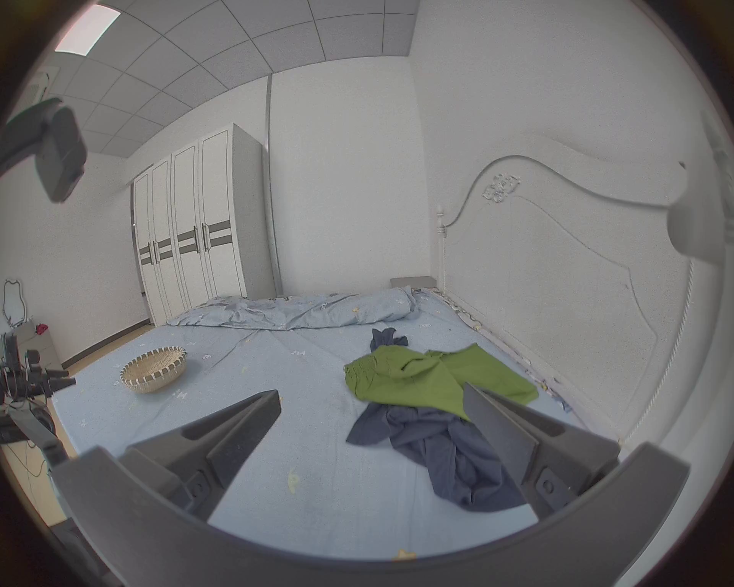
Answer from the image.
the spot at pixel <325, 121>–the spot at pixel <323, 205> distance (meters)	0.861
the spot at pixel <296, 386> depth from viewpoint (meters)	0.517
the spot at pixel <325, 121> to the spot at pixel <442, 466> depth separation (meters)	1.285
the spot at pixel <315, 413> depth (from camera) (meters)	0.420
viewer distance to the spot at pixel <197, 375> (meters)	0.532
d(the spot at pixel <197, 375>, the spot at pixel <442, 466>) (meters)	0.768
range to the spot at pixel <219, 262> (meters)	1.418
